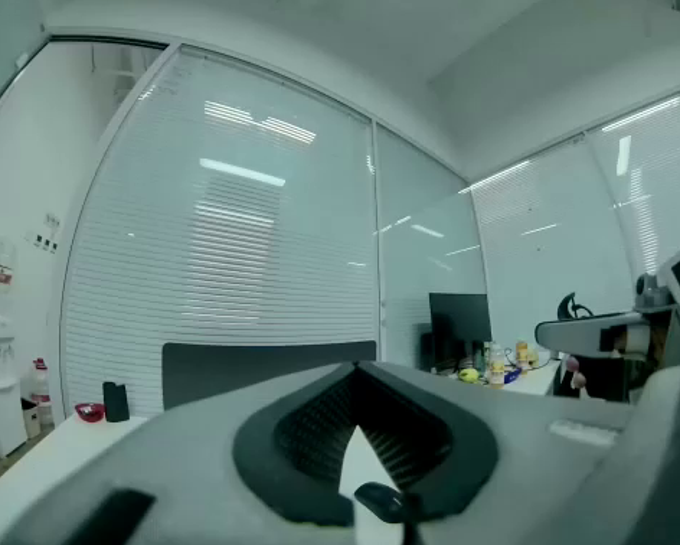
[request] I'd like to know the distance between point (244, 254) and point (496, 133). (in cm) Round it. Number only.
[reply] 225
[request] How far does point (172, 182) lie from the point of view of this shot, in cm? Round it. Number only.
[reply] 62
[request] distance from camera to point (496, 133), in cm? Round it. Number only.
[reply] 148
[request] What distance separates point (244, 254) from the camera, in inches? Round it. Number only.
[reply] 29
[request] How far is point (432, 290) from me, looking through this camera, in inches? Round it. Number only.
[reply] 49
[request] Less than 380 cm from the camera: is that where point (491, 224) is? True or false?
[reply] True
